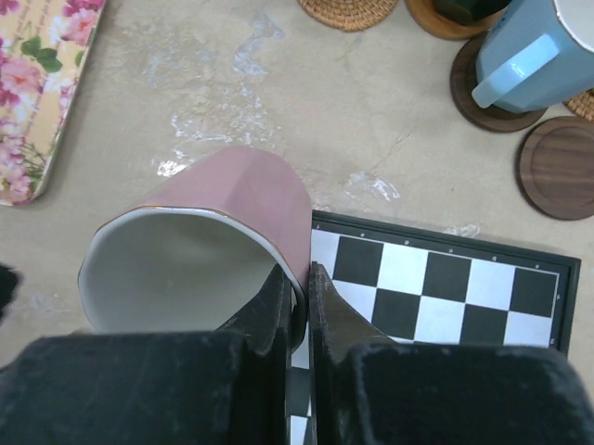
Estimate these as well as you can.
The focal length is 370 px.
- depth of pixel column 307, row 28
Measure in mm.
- 314 millimeters, roughly.
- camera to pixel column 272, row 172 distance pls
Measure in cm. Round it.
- About 18 centimeters from the camera.
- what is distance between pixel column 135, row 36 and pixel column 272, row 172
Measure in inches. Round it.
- Roughly 9 inches.
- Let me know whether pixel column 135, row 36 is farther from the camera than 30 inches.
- no
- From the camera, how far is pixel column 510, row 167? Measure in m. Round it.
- It's 0.31 meters away.
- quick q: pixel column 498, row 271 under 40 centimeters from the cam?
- yes
